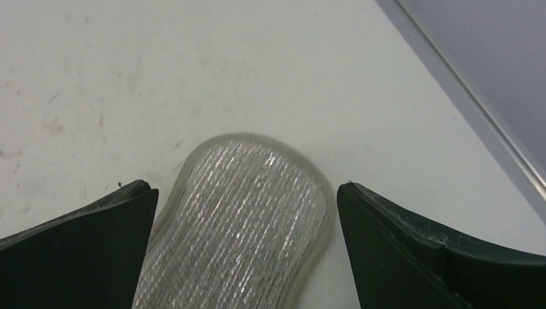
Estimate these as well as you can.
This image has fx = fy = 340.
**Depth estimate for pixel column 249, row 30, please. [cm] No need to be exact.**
28

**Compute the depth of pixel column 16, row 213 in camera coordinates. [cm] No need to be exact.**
18

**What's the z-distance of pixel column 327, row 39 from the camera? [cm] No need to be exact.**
29

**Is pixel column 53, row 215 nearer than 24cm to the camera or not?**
Yes

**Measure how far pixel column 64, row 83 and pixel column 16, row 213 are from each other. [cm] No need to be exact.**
10

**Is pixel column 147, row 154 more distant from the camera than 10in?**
No

